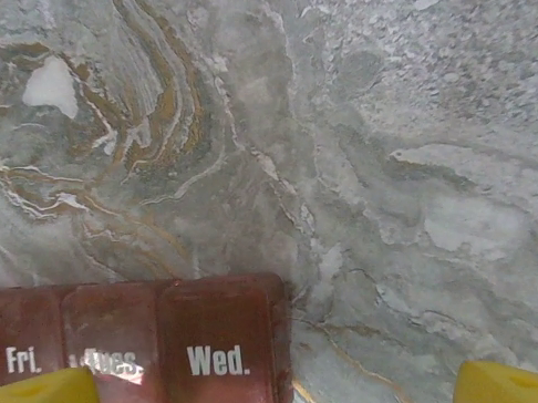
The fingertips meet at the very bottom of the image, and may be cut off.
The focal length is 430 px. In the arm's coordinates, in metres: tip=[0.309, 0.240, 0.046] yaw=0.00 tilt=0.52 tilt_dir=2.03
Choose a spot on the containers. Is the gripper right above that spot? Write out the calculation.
Containers: pixel (127, 367)
Where the gripper would land: (289, 367)
Gap right in the picture ≈ -0.040 m
Gap up in the picture ≈ -0.001 m
Picture right, in the arm's axes = (cos(yaw), sin(yaw)) = (cos(0.00), sin(0.00)) = (1.000, 0.000)
Picture up, in the arm's axes = (-sin(yaw), cos(yaw)) = (0.000, 1.000)
Move = gap right · picture right + gap up · picture up = -0.040 · (1.000, 0.000) + (-0.001) · (0.000, 1.000) = (-0.040, -0.001) m
Goal = tip + move = (0.309, 0.240) + (-0.040, -0.001) = (0.269, 0.239) m
Distance to move = √((-0.040)² + (-0.001)²) = 0.040 m
Lined up (within 0.02 m)? 0.040 ≥ 0.02, so no
